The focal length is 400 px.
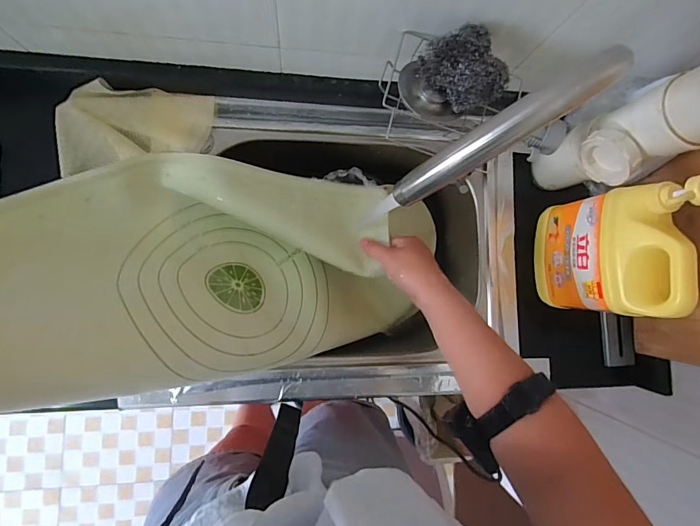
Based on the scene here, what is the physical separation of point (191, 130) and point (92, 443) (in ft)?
3.88

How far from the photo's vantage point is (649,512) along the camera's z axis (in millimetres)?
608

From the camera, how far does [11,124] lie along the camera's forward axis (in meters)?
0.52

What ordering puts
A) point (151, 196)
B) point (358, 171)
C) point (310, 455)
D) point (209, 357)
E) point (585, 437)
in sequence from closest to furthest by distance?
point (585, 437) < point (310, 455) < point (209, 357) < point (151, 196) < point (358, 171)

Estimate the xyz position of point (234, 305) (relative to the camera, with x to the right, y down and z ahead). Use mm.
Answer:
(-141, 50, 506)

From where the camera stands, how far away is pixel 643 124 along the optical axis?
419 mm

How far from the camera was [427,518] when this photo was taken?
0.27m

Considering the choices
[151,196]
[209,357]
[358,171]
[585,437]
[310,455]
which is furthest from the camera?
[358,171]

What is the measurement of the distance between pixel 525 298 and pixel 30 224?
650 millimetres

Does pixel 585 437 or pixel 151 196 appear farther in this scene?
pixel 151 196

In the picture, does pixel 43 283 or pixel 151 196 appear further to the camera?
pixel 151 196

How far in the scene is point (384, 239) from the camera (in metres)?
0.54

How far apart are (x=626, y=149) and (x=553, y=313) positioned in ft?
0.88

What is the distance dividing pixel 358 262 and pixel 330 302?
3.50 inches

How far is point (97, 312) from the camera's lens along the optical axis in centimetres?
46.1

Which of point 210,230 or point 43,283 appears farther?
point 210,230

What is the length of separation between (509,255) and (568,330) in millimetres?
148

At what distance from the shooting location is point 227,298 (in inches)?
19.80

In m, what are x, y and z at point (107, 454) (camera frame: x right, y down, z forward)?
(-0.740, 0.582, 1.292)

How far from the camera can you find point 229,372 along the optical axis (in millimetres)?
477

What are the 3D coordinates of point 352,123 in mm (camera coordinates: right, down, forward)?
(5, -205, 576)

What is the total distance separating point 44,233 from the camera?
0.46m

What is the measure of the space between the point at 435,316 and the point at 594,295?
0.20 meters
